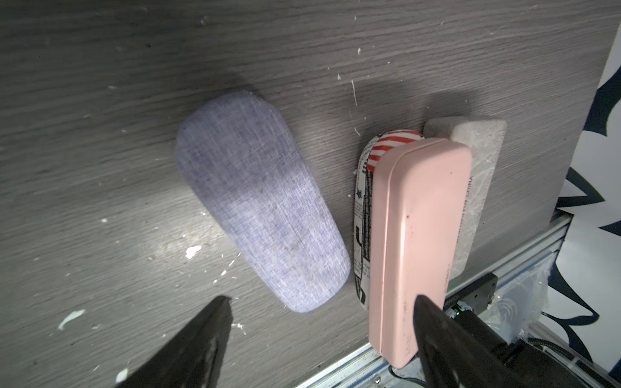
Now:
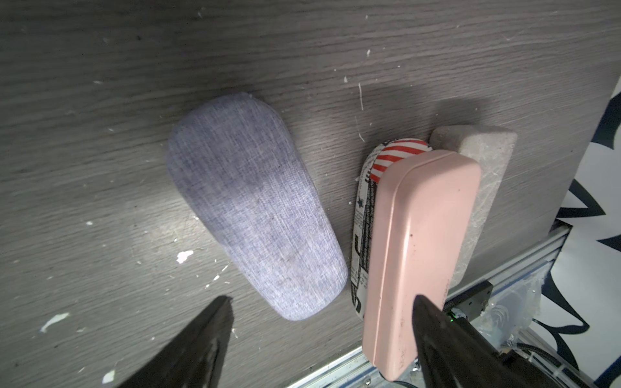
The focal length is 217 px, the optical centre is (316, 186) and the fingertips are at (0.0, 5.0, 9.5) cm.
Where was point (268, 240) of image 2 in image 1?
[272, 228]
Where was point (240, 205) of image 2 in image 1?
[244, 195]
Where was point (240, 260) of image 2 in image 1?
[246, 249]
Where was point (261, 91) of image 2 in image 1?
[260, 90]
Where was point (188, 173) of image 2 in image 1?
[196, 165]
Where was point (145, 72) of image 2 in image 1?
[154, 76]
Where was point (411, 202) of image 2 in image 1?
[405, 185]
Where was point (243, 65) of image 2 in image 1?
[243, 66]
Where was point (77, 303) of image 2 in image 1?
[92, 299]
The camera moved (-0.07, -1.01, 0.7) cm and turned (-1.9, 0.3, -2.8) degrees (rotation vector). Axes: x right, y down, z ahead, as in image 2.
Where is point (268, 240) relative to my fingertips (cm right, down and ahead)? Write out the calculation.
Same point in image 1: (272, 228)
Lens distortion: small, but non-square pixels can throw off triangulation
Depth by eye ~ 12.0 cm
Right of the camera ~ -2.6 cm
Down from the camera ~ 2.8 cm
Offset = (right, down, depth) - fingertips = (-2.6, 2.8, 12.0) - (0.0, 5.0, 9.5) = (-2.6, -2.2, 2.5) cm
Between the fingers? no
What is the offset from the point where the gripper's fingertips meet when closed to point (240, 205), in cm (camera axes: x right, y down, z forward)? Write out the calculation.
Same point in image 1: (244, 195)
Lens distortion: small
Corrected for the turn = (244, 195) rotated by (1.9, -0.3, 2.8) degrees = (243, 184)
Disparity in y = 184 - 205 = -21 px
Pixels from centre = 184 - 186 = -2 px
Depth = (focal length * move down - pixels from centre * move ahead) / disparity = (217 * (-1.01) - (-2) * 0.7) / (-21) = (-219.17 - (-1.4)) / (-21) = -217.77 / (-21) = 10.4 cm
Right of the camera = (x - centre x) * depth / focal length = (240 - 316) * 10.4 / 217 = -3.6 cm
Down from the camera = (y - centre y) * depth / focal length = (205 - 186) * 10.4 / 217 = 0.9 cm
Offset = (right, down, depth) - fingertips = (-3.6, 0.9, 10.4) - (0.0, 5.0, 9.5) = (-3.6, -4.1, 0.9) cm
Between the fingers? no
